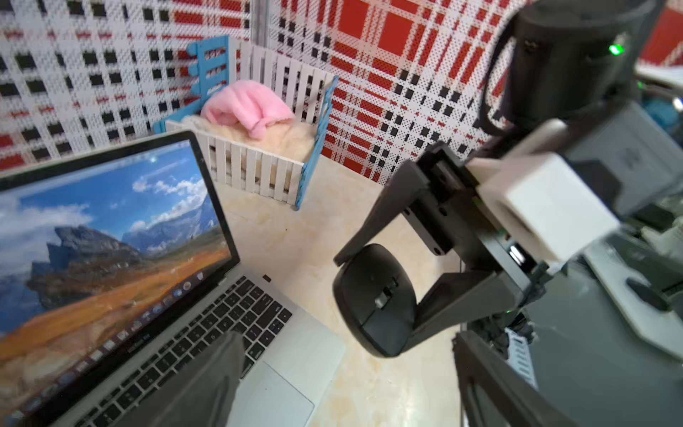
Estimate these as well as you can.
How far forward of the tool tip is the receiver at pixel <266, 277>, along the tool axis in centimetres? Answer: approx. 24.0 centimetres
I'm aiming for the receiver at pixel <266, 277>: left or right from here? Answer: left
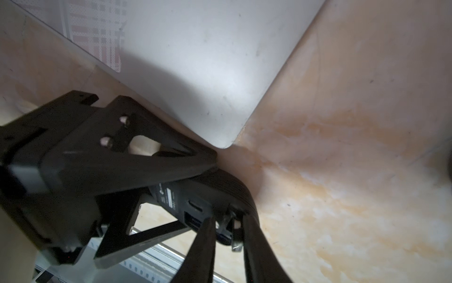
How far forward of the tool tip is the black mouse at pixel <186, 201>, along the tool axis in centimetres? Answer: approx. 1.9 centimetres
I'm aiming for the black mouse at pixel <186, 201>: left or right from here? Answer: left
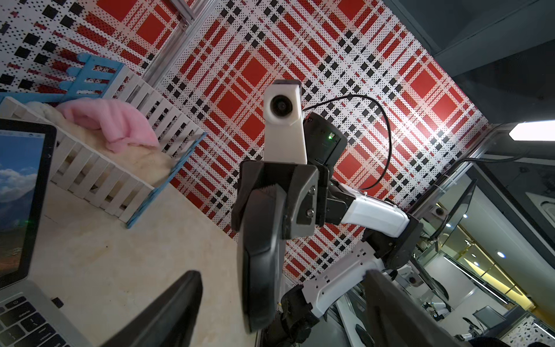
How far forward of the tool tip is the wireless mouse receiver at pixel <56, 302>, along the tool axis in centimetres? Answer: approx. 10.2 centimetres
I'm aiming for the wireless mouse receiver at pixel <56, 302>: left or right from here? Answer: left
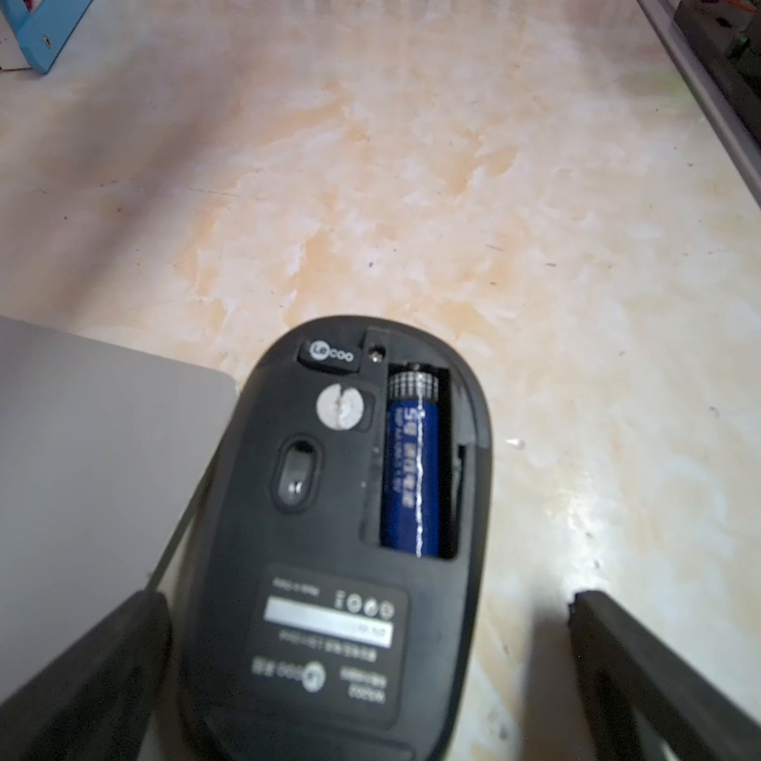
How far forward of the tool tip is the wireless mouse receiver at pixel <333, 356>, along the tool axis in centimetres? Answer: approx. 2.7 centimetres
